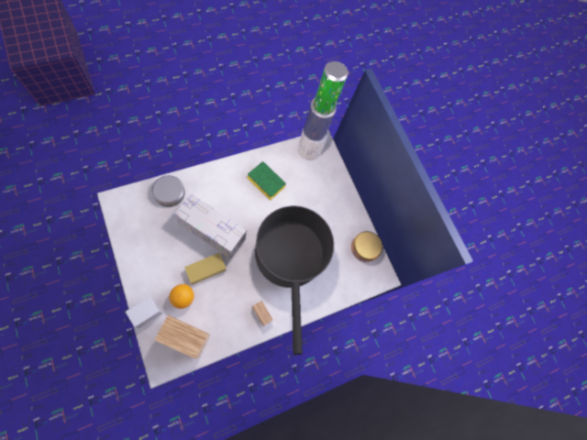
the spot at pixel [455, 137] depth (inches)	88
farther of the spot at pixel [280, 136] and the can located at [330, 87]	spot at pixel [280, 136]
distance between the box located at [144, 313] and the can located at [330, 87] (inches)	27
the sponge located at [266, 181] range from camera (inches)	43
